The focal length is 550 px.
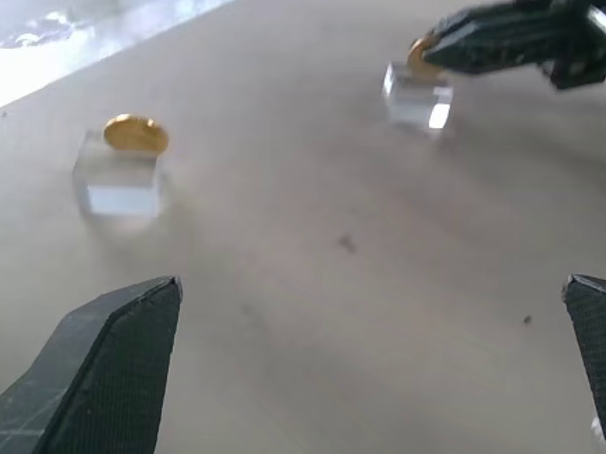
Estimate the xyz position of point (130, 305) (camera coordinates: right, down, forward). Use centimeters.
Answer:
(-2.5, 1.2, 8.1)

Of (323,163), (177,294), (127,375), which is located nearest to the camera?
(127,375)

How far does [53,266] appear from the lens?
19.5cm

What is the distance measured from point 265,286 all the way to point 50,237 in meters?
0.083

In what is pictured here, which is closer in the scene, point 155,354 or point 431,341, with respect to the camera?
point 155,354

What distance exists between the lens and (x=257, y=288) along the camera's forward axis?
0.192 m

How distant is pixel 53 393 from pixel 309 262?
0.477 ft

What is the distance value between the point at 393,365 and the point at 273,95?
164mm

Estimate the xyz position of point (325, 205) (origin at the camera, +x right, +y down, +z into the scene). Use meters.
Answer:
(0.009, -0.009, 0.227)

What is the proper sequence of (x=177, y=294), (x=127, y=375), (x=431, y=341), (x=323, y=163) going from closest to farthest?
1. (x=127, y=375)
2. (x=177, y=294)
3. (x=431, y=341)
4. (x=323, y=163)

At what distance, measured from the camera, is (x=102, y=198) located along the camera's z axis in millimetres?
216

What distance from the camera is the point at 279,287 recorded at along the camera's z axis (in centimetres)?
19.3

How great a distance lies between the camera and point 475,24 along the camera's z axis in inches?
10.60

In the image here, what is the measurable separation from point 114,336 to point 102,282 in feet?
0.415

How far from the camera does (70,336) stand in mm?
72

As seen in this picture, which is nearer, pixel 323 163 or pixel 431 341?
pixel 431 341

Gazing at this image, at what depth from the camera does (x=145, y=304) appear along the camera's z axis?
0.085m

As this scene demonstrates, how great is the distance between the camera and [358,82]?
29.9cm

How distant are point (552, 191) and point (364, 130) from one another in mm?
92

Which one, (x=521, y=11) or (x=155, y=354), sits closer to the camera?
(x=155, y=354)

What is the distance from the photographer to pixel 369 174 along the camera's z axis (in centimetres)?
24.4

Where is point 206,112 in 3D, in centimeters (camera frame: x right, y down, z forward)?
(-4.6, -5.5, 27.0)

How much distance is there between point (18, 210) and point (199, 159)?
0.245ft
